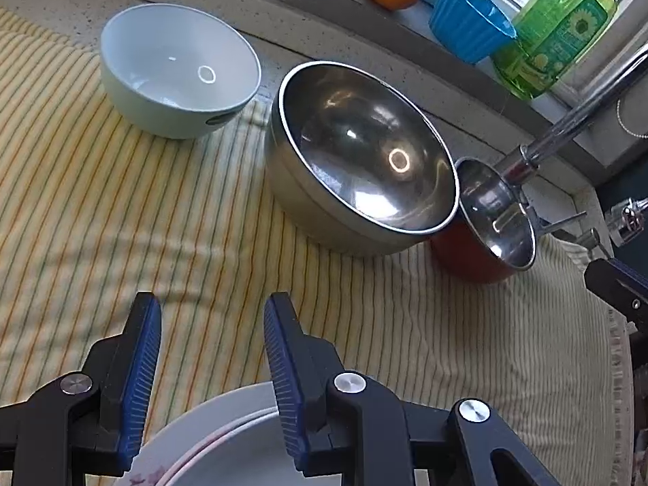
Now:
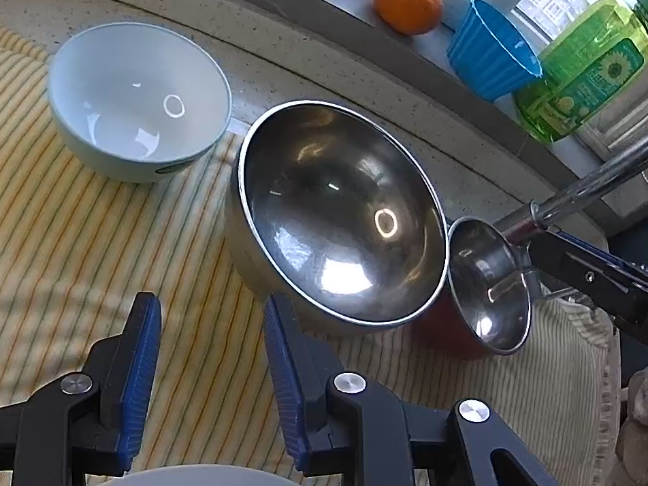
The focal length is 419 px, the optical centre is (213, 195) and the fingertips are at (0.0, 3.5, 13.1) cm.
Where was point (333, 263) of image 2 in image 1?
[361, 194]
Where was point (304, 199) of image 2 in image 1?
[327, 146]
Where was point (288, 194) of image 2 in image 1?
[315, 141]
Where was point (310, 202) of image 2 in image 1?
[333, 148]
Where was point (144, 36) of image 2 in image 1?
[177, 14]
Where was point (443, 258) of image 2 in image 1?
[454, 185]
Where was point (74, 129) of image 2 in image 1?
[131, 86]
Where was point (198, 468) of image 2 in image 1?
[263, 386]
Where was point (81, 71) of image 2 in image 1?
[126, 44]
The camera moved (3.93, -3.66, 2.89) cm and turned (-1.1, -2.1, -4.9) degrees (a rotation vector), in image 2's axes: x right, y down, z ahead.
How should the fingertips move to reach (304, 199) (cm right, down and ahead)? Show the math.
In image 1: (327, 146)
Lens distortion: small
Corrected for the turn = (327, 146) rotated by (1.1, 2.1, 4.9) degrees = (348, 148)
Shift in y = 148 - 199 = -51 px
Pixels from centre = 148 - 195 = -47 px
Depth = (focal length * move down - pixels from centre * move ahead) / shift = (419 * (-3.66) - (-47) * 2.89) / (-51) = (-1533.54 - (-135.83)) / (-51) = -1397.71 / (-51) = 27.4 cm
Right of the camera ~ 6.1 cm
Down from the camera ~ 0.3 cm
From the fingertips = (right, down, depth) - fingertips = (6.1, 0.3, 27.4) - (0.0, 3.5, 13.1) = (6.1, -3.2, 14.3) cm
If I closed now, would that point be between the fingertips? no
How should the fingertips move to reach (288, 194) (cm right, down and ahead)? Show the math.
In image 1: (315, 141)
Lens distortion: small
Corrected for the turn = (315, 141) rotated by (1.1, 2.1, 4.9) degrees = (336, 142)
Shift in y = 142 - 194 = -52 px
Pixels from centre = 142 - 195 = -53 px
Depth = (focal length * move down - pixels from centre * move ahead) / shift = (419 * (-3.66) - (-53) * 2.89) / (-52) = (-1533.54 - (-153.17)) / (-52) = -1380.37 / (-52) = 26.5 cm
Right of the camera = (x - centre x) * depth / focal length = (288 - 213) * 26.5 / 419 = 4.7 cm
Down from the camera = (y - centre y) * depth / focal length = (194 - 195) * 26.5 / 419 = -0.1 cm
From the fingertips = (right, down, depth) - fingertips = (4.7, -0.1, 26.5) - (0.0, 3.5, 13.1) = (4.7, -3.6, 13.4) cm
If I closed now, would that point be between the fingertips? no
